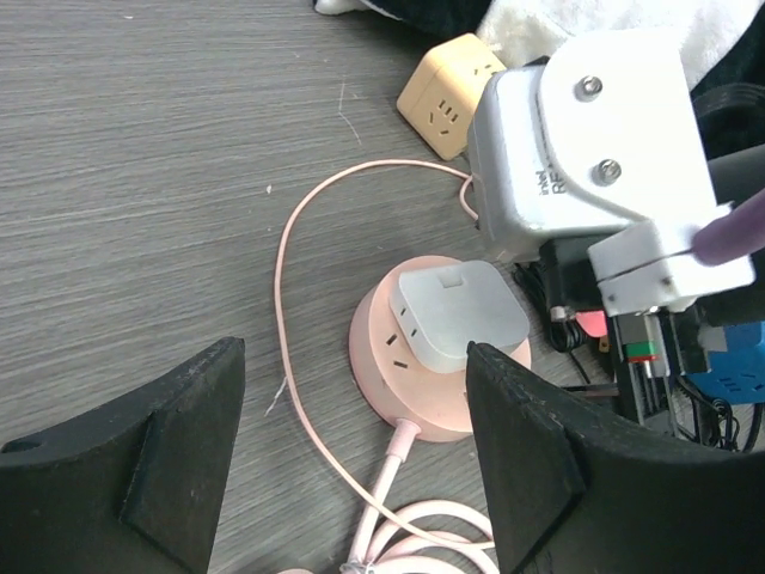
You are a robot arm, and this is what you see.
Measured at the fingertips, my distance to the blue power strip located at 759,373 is 0.318 meters.
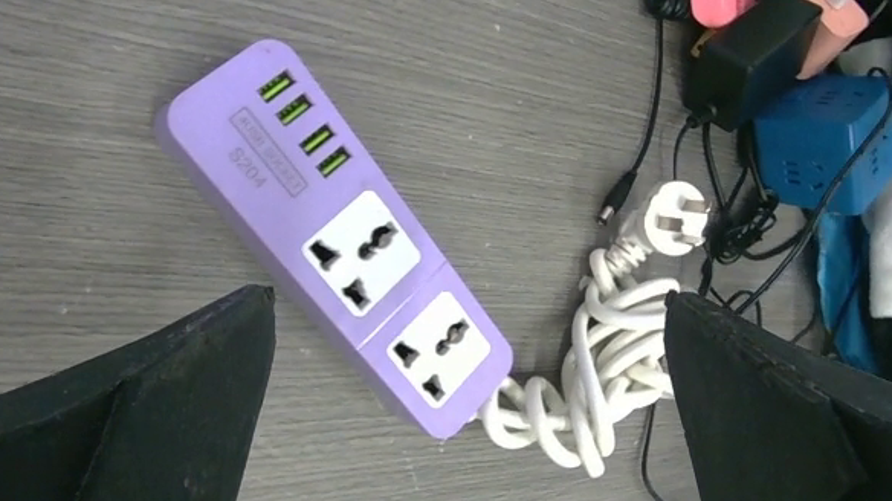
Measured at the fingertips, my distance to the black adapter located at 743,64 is 0.246 meters.
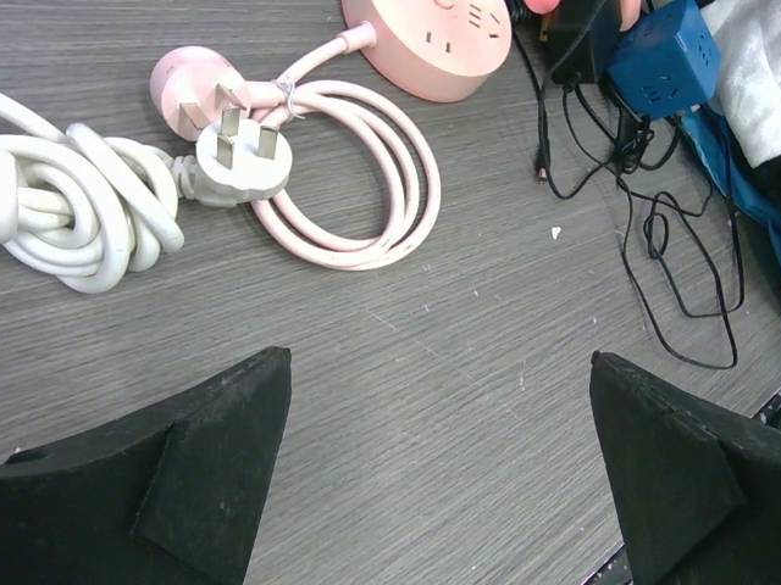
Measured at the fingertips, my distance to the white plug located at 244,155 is 0.114 meters.
